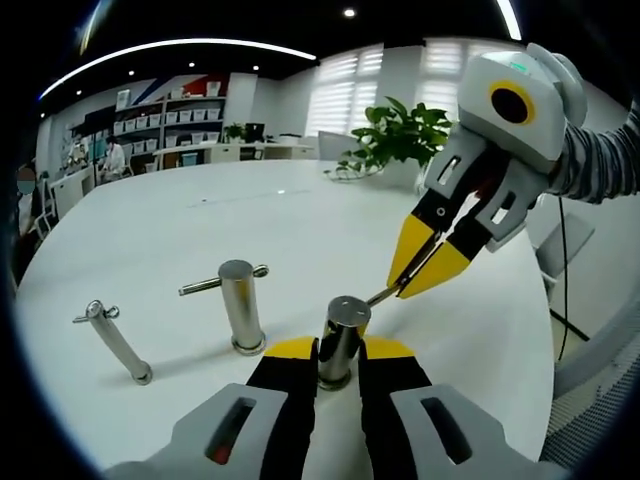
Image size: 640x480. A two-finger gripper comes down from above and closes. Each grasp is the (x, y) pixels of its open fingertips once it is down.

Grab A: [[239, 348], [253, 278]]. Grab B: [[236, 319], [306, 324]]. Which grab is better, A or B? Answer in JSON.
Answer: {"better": "A", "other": "finger_hits_object"}

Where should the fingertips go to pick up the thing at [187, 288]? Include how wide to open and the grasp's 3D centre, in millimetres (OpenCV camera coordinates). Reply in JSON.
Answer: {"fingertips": [[179, 322], [274, 290]], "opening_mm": 67, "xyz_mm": [-64, 38, 115]}

